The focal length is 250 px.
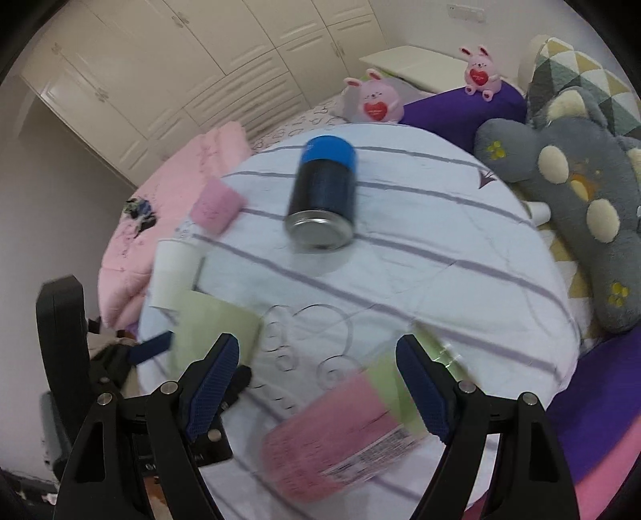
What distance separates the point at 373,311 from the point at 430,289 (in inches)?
1.98

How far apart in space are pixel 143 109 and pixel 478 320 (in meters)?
2.14

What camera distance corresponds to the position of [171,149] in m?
1.52

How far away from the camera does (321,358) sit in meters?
0.20

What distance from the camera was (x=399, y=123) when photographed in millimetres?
486

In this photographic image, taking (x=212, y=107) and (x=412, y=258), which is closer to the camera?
(x=412, y=258)

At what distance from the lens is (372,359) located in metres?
0.18

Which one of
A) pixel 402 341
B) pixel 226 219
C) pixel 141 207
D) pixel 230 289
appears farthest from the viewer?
pixel 141 207

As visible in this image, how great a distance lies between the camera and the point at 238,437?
0.19m

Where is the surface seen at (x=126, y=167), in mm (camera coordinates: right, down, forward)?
(-1595, -908, 1470)

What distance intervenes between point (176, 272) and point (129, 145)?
1986 millimetres

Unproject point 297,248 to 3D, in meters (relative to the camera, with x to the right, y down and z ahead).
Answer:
(-0.020, -0.028, 0.261)

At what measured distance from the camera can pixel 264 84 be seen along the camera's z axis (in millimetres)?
1350

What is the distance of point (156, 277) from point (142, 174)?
2029 millimetres

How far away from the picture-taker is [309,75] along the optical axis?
4.486 ft

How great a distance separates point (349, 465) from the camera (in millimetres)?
103

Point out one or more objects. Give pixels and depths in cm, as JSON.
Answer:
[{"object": "cup", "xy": [175, 275], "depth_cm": 27.1}, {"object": "green cap", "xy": [399, 392], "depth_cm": 11.1}]

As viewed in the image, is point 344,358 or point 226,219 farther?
point 226,219
